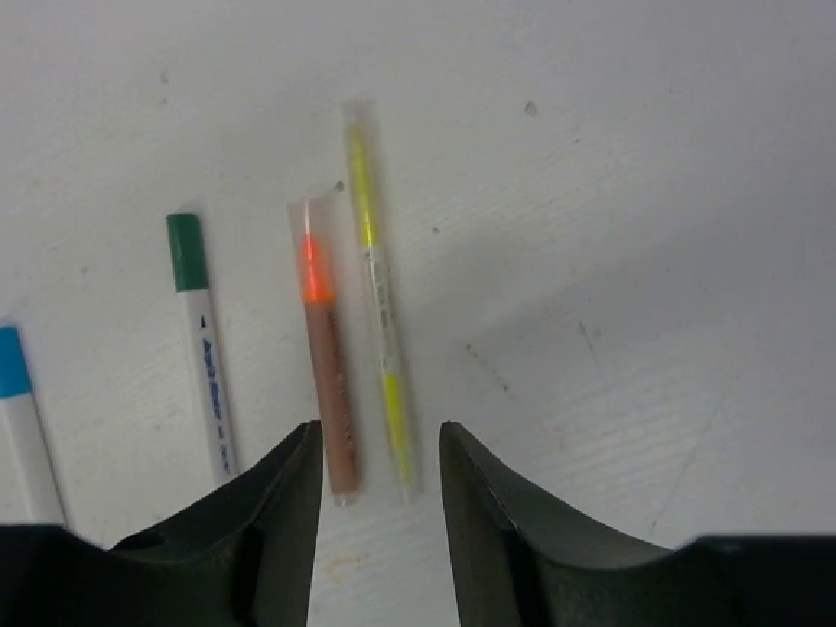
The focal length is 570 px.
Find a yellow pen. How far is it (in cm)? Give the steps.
Pixel: (360, 111)
Edge pixels: (355, 102), (404, 500)
Span in the image = sqrt((404 - 355)^2 + (500 - 102)^2) = 401 px
Real span: about 15.6 cm
Depth = focal length * real span / span in the image = 570 * 15.6 / 401 = 22.2 cm
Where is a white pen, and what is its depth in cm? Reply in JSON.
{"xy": [0, 340], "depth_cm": 23.9}
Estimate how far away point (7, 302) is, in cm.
24.4
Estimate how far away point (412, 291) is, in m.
0.218
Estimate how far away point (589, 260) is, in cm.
20.8
